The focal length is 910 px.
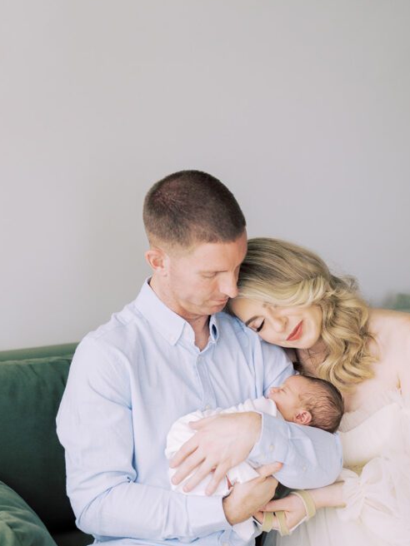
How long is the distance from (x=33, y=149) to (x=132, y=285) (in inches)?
21.4

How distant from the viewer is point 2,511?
1.70 meters

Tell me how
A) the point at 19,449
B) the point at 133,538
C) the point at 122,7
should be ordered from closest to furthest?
1. the point at 133,538
2. the point at 19,449
3. the point at 122,7

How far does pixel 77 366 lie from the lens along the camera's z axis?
1.97 meters

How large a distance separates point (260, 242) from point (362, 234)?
1356 millimetres

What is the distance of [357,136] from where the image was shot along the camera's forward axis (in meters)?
3.44

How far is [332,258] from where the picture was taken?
3431 mm

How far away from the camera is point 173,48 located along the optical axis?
9.62 feet

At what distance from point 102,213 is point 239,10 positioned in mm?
845

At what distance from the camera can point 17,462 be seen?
223cm

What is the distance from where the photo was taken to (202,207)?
6.32ft

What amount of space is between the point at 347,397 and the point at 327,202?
1261 mm

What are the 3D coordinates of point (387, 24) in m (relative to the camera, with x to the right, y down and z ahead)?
(0.69, -0.94, 3.49)

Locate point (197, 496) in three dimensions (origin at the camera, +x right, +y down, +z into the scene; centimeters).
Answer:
(-1, 46, 184)

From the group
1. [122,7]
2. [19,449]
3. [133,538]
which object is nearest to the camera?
[133,538]

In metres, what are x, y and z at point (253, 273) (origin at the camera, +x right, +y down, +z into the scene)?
(0.12, 0.00, 2.19)

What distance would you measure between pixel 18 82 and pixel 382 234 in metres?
1.60

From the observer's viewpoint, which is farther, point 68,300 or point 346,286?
point 68,300

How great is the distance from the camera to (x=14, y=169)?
8.74ft

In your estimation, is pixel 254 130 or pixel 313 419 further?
pixel 254 130

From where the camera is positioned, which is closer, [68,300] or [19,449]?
[19,449]

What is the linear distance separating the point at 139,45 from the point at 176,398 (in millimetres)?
1320

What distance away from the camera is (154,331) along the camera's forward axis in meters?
2.05
